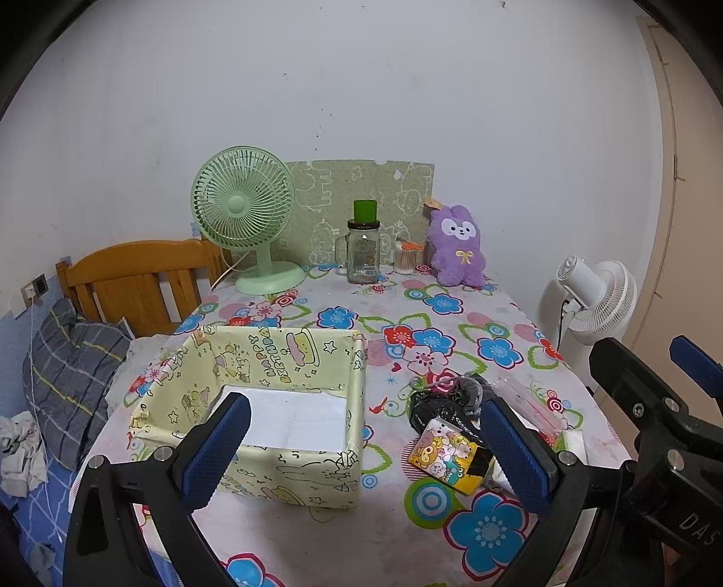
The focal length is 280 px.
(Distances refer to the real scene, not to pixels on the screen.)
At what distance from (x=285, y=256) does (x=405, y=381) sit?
0.538 meters

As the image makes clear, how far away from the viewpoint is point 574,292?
0.649 metres

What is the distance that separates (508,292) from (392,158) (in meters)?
0.550

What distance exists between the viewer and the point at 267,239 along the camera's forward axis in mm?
529

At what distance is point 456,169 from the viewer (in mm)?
639

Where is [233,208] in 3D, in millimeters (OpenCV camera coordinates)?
(-244, -200, 450)

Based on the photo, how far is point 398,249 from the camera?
67.3cm

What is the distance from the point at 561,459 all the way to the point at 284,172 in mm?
548

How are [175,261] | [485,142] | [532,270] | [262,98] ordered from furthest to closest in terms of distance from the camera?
[532,270]
[175,261]
[485,142]
[262,98]

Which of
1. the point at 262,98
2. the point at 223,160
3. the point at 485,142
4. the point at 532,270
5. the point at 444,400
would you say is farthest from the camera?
the point at 532,270

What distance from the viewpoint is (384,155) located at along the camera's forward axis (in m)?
0.623

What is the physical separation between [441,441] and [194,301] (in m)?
0.825

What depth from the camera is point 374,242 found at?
600 millimetres

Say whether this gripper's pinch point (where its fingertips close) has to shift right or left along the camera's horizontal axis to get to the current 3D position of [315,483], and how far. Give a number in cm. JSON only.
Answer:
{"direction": "left", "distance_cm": 3.6}

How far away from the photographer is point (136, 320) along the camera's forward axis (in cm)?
78.0

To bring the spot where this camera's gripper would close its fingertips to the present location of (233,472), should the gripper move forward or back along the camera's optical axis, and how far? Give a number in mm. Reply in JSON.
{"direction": "forward", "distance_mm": 49}

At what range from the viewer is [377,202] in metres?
0.685

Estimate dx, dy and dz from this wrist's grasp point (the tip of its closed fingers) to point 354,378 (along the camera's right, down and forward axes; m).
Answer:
(-0.008, 0.018, 0.100)

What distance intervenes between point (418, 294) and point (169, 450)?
0.570 meters

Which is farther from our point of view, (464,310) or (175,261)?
(175,261)

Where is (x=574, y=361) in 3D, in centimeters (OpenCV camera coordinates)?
(97.3, 21.2, 101.0)

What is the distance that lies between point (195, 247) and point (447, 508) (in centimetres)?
82.3

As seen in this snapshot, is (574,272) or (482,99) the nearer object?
(482,99)

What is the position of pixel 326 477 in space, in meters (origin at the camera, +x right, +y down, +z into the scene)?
(-0.027, 0.114, 0.171)

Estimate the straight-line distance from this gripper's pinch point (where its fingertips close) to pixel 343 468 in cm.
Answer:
7.4

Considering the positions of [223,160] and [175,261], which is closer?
[223,160]

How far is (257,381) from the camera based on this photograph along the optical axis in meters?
0.320
